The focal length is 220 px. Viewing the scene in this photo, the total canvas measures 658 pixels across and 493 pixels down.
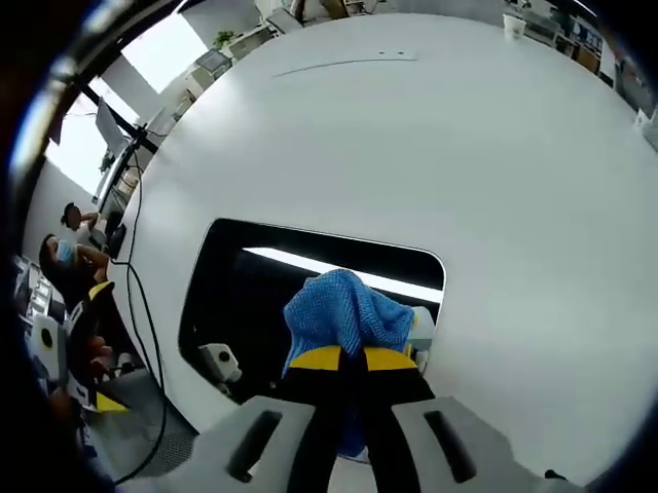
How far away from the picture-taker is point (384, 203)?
0.529 ft

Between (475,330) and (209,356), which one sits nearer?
(475,330)

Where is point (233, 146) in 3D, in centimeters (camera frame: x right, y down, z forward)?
(-15.5, -14.8, 25.8)

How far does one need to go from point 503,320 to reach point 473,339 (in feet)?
0.08

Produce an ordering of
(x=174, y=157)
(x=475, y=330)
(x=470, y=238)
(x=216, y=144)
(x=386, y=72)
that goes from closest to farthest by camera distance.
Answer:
(x=475, y=330), (x=470, y=238), (x=386, y=72), (x=216, y=144), (x=174, y=157)

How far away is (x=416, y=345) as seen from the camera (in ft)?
0.38

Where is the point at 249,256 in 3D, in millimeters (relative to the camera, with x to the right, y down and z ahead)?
(-80, 6, 175)

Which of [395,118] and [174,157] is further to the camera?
[174,157]

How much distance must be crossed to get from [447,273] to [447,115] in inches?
6.74

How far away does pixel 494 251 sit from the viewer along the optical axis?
0.13 metres

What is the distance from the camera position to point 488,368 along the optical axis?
0.10 meters

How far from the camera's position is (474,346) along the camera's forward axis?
11.0 centimetres

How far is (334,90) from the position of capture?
0.797 feet

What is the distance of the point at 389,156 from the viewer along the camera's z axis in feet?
0.58

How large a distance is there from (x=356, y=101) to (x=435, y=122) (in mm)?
103

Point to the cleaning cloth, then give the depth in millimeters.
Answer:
(344, 308), 108 millimeters

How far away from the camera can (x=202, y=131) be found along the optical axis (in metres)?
0.34

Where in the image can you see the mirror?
[246,298]

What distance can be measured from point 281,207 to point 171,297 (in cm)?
18.2
